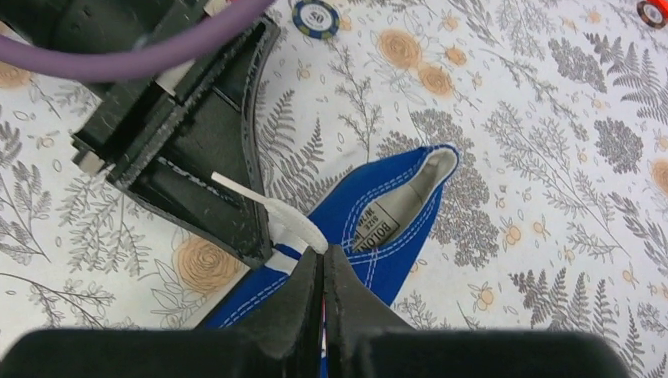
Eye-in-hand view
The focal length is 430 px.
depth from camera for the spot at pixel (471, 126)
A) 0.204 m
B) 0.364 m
B
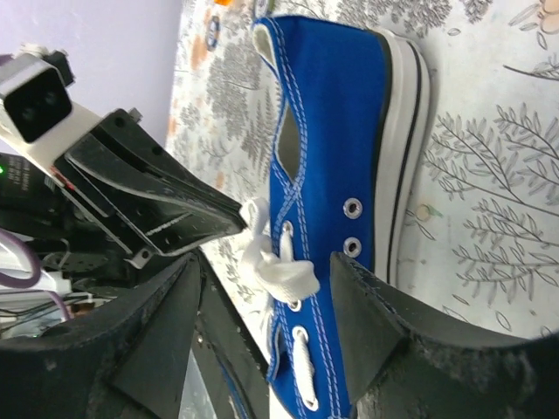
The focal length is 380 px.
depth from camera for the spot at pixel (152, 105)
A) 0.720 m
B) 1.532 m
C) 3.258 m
A
